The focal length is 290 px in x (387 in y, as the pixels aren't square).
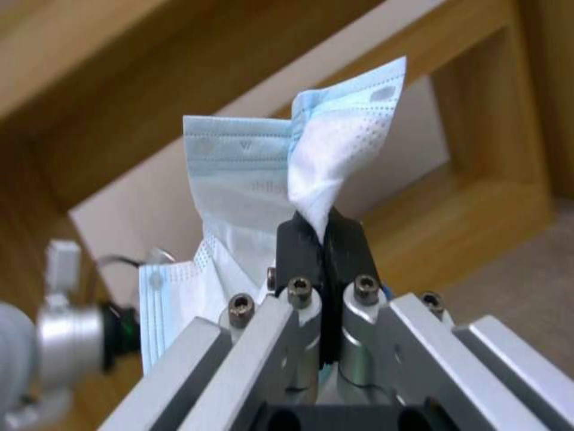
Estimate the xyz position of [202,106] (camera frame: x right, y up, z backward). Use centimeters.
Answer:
(-22.0, 20.0, -73.0)

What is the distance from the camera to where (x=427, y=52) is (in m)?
0.616

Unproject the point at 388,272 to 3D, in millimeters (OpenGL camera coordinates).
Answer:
(254, -116, -735)

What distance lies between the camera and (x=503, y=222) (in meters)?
0.698

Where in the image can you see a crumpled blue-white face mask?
[268,179]

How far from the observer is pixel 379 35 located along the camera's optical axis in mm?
1042

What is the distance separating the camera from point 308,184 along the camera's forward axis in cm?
13.1

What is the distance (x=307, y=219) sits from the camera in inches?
5.12

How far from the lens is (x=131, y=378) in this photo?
2.540 ft

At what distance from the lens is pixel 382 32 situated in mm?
1045

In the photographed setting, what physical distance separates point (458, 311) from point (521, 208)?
9.96 inches

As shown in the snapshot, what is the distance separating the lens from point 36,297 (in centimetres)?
61.6
